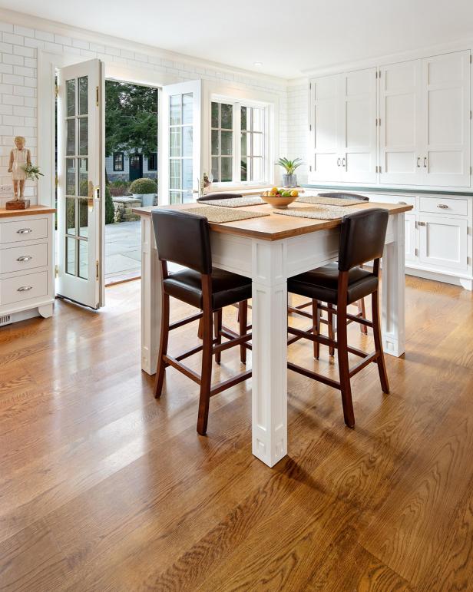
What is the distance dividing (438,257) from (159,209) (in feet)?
11.9

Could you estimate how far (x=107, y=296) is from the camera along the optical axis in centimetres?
452

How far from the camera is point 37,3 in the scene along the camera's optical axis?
355 centimetres

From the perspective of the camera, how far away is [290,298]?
436 cm

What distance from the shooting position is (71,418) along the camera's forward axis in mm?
2281

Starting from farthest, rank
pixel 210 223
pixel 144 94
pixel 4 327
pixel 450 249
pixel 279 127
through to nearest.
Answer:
pixel 144 94 > pixel 279 127 > pixel 450 249 > pixel 4 327 > pixel 210 223

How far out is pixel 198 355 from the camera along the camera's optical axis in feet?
10.00

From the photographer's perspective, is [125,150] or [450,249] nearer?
[450,249]

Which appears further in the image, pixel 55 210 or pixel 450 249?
pixel 450 249

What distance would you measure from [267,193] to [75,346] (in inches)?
67.3

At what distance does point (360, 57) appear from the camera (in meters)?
5.18

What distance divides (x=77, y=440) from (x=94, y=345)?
3.99 ft

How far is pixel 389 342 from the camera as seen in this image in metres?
3.03

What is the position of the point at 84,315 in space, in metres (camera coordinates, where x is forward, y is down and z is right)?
(3.93, 0.17, -1.30)

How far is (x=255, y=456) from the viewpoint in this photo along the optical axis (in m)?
1.99

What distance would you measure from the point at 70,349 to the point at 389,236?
224cm

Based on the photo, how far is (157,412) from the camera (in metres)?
2.34

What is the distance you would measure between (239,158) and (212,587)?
17.1ft

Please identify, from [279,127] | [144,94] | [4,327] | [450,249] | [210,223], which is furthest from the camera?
[144,94]

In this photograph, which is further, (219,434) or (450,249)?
(450,249)

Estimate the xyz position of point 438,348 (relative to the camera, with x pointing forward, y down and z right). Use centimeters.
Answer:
(317, 36, 139)

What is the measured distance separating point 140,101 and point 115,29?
23.2 feet

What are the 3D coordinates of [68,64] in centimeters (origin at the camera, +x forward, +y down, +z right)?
(412, -208, -151)
